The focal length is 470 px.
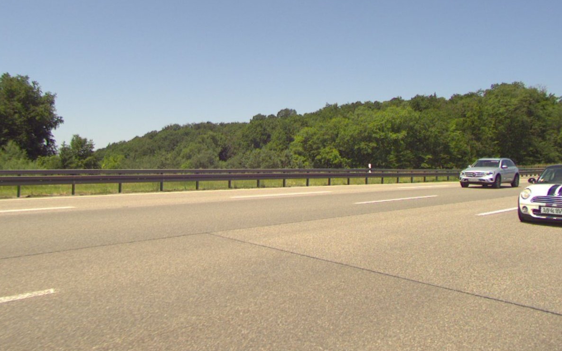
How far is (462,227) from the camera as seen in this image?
10.5 meters

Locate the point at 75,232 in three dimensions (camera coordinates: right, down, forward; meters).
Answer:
(-3.80, 1.02, 8.36)

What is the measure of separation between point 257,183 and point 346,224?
14053mm

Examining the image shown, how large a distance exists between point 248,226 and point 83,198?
7.56m

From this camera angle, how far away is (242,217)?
1115cm

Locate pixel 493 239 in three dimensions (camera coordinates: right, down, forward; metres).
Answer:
(3.73, 1.08, 9.07)

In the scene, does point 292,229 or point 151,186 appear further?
point 151,186

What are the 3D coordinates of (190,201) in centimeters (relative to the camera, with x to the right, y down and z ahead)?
(-289, 81, 1472)

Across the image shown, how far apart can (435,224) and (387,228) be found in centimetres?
147

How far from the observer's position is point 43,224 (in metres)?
9.21

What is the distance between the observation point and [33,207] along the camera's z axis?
12.1m

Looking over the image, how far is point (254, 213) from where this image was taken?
12044mm

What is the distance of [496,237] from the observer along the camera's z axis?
30.5 ft

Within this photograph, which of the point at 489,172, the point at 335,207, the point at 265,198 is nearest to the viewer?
the point at 335,207

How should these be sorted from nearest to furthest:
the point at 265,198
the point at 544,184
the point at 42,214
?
the point at 42,214
the point at 544,184
the point at 265,198

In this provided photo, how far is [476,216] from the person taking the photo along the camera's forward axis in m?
12.6

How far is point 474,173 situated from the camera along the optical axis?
90.8ft

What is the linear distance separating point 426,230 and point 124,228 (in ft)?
19.6

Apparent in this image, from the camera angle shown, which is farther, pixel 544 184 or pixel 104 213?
pixel 544 184

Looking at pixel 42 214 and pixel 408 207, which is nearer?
pixel 42 214

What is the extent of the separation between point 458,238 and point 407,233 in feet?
2.80

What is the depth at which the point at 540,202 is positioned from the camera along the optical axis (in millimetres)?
11808

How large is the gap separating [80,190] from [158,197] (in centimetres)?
412
